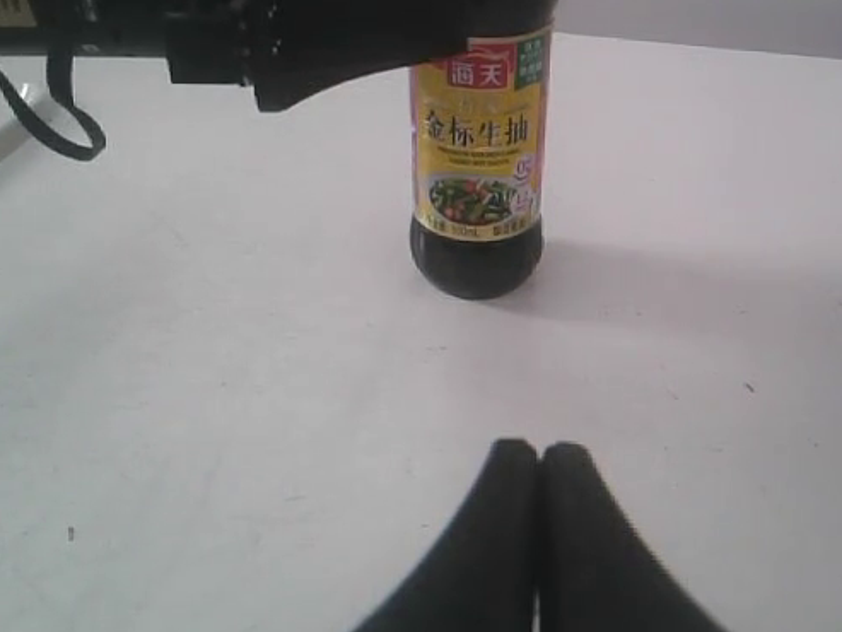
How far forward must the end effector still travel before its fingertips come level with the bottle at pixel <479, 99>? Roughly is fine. approx. 24 centimetres
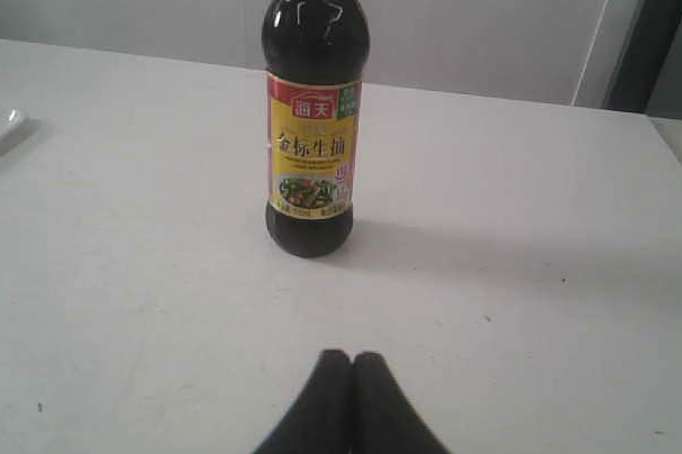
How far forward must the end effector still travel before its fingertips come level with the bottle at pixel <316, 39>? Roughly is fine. approx. 23 centimetres
